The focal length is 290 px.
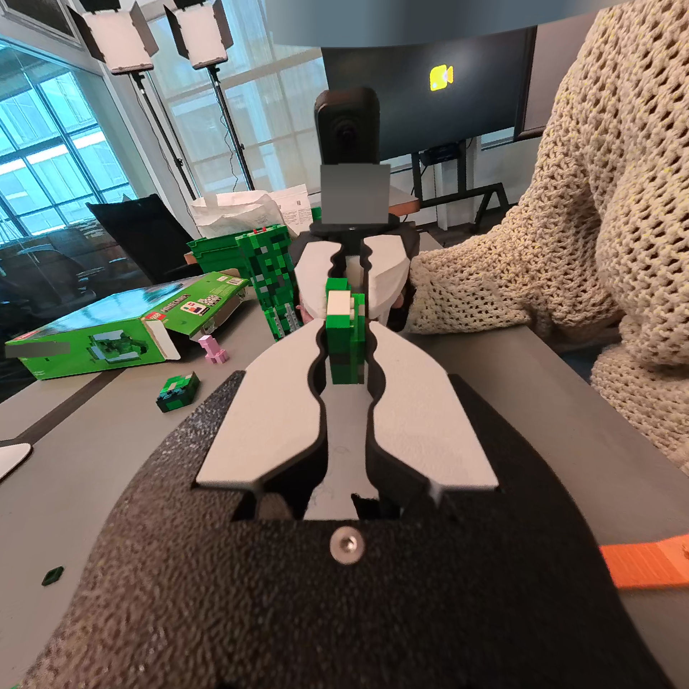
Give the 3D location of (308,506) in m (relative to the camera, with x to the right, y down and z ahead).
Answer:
(-0.024, 0.108, 0.193)

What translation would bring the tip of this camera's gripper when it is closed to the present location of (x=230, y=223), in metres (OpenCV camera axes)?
(-0.247, -0.255, 0.484)

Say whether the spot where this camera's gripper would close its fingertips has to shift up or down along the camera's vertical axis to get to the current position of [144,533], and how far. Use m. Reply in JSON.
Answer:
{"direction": "down", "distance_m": 0.045}

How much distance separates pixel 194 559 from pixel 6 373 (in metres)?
3.573

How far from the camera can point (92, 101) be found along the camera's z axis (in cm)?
325.8

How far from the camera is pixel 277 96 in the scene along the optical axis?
348.4cm

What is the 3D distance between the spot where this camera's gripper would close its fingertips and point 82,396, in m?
0.465

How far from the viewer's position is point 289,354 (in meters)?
0.104

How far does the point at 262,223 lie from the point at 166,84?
450.2 cm

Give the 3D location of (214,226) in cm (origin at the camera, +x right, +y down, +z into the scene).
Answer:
(-29.1, -26.4, 64.9)

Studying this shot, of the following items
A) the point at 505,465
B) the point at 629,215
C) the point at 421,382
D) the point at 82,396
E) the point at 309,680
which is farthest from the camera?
the point at 82,396

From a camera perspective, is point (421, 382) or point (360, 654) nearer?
point (360, 654)

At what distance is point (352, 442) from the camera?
0.231 meters

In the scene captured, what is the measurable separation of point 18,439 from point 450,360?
0.517 metres

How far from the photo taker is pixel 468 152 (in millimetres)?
3123

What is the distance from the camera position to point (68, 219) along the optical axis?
4175 millimetres

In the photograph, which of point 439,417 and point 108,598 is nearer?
point 108,598

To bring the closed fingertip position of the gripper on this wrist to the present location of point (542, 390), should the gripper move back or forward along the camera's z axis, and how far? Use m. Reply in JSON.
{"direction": "forward", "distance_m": 0.089}

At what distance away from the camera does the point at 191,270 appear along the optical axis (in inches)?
46.24

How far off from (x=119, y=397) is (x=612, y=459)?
0.503 m

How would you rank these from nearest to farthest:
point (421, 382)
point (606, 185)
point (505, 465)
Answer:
point (505, 465) → point (421, 382) → point (606, 185)

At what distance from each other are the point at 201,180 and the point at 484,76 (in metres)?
3.536

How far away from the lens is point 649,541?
139mm

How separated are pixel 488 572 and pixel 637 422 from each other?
233 mm

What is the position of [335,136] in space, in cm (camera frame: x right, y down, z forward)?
(-0.6, -14.7, 20.5)

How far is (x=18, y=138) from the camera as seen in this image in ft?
12.094

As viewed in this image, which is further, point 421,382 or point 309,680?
point 421,382
